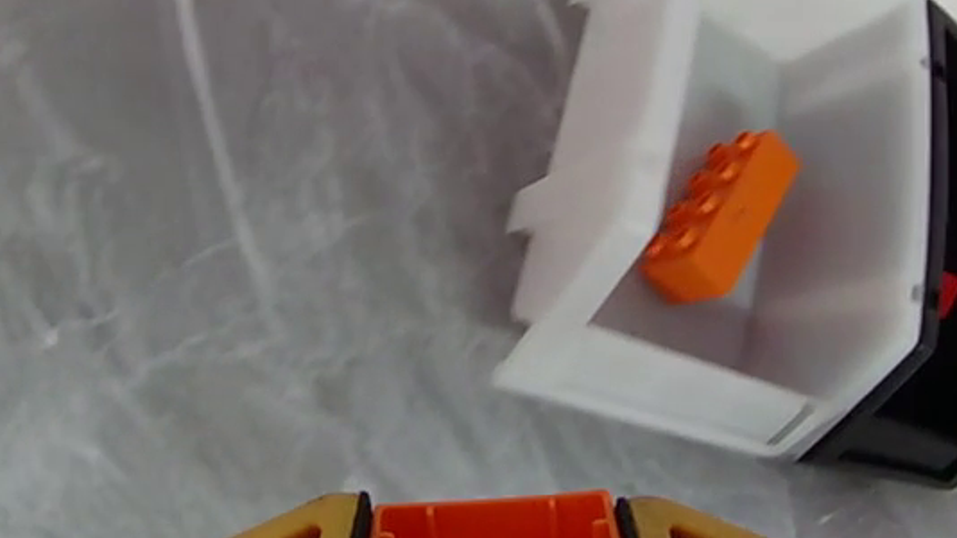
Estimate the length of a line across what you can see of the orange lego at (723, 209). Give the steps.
Real span ≈ 7.0 cm
Endpoints: (671, 300), (769, 131)
Span in pixels = sqrt((769 - 671)^2 + (300 - 131)^2) = 195 px
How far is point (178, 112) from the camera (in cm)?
21.0
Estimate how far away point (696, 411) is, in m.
0.217
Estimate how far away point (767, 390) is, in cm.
22.0
